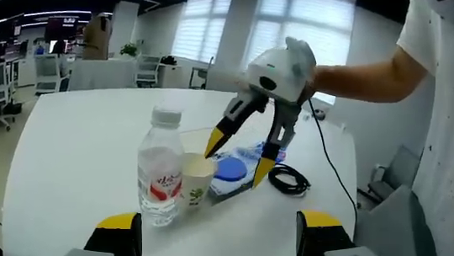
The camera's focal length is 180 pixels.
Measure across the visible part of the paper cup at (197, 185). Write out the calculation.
True size ≈ 9.3 cm
Opposite edges: (196, 208), (200, 154)
Size in pixels = sqrt((200 - 196)^2 + (208 - 154)^2) = 54 px
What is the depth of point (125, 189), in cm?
27.8
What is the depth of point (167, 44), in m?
4.31
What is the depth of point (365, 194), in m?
1.78
